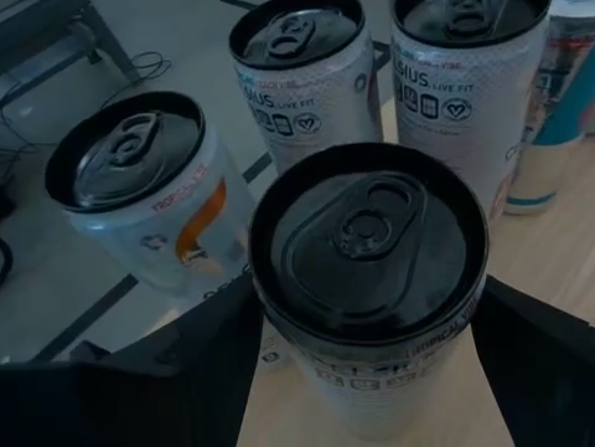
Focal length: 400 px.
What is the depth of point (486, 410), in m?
0.21
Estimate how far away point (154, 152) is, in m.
0.13
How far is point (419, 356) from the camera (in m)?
0.09
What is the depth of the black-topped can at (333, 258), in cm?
9.1
